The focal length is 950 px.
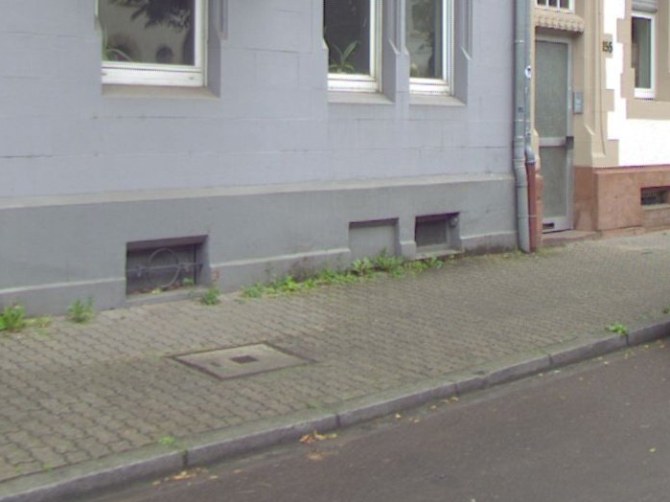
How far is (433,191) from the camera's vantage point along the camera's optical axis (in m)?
9.46

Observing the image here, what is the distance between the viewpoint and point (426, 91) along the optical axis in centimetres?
972

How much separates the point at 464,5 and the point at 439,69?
0.71m

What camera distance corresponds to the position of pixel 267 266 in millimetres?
7975

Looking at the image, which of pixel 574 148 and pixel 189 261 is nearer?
pixel 189 261

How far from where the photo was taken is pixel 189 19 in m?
7.87

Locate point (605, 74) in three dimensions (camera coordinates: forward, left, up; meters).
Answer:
(11.60, -3.26, 2.06)

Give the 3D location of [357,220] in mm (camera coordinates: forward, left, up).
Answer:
(8779, -193, 270)

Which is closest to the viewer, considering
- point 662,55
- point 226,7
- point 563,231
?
point 226,7

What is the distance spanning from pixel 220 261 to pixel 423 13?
15.2ft

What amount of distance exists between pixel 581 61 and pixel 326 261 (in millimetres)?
4901

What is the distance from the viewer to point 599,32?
37.8 ft

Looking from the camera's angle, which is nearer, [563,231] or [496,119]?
[496,119]

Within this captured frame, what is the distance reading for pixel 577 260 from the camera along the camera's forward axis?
1011cm

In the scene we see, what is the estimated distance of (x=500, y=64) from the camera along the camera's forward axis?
1019 cm

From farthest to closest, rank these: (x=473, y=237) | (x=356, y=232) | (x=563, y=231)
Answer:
(x=563, y=231) > (x=473, y=237) > (x=356, y=232)

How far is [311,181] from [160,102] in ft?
5.57

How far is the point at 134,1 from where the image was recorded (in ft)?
29.6

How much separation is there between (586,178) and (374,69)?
3.72m

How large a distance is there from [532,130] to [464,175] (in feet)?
4.34

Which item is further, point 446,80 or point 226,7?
point 446,80

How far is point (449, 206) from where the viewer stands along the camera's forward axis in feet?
31.6

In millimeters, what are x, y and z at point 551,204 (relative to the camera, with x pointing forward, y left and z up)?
(11497, -2545, 549)
